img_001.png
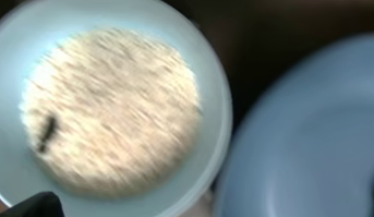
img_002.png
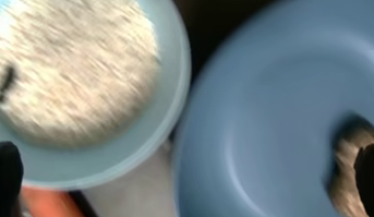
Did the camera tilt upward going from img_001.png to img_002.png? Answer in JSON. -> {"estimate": "no"}
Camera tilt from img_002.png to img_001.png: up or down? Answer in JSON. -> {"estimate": "up"}
